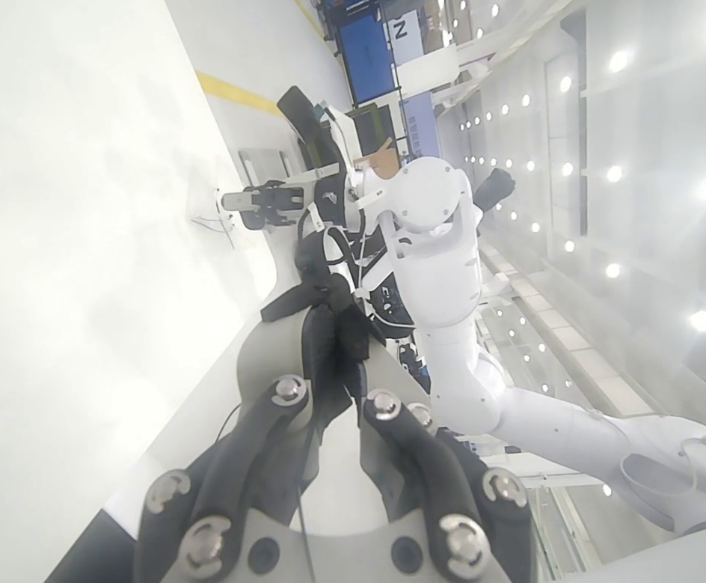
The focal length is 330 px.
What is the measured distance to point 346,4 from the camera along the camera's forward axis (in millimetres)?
5227

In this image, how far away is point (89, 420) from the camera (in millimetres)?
249

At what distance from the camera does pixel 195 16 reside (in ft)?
6.259

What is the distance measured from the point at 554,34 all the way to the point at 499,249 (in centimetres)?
361.1

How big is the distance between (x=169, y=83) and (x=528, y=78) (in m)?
7.669

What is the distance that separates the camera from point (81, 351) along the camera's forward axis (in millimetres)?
258

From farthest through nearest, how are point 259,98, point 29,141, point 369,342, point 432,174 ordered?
1. point 259,98
2. point 432,174
3. point 29,141
4. point 369,342

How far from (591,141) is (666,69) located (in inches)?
46.67

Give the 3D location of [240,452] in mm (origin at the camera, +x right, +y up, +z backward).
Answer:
(-26, -38, -74)

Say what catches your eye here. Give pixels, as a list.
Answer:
- thin black strand (307,547)
- clear plate (214,219)

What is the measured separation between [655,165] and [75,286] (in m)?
6.112

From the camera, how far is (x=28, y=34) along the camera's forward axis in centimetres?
29.0

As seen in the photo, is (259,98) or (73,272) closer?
(73,272)

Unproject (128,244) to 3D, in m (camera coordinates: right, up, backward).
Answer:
(-0.224, 0.045, -0.330)

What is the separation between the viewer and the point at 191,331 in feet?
1.250

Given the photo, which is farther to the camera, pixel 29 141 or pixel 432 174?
pixel 432 174

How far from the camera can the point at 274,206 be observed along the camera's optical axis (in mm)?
415

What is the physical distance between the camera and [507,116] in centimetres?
677.2
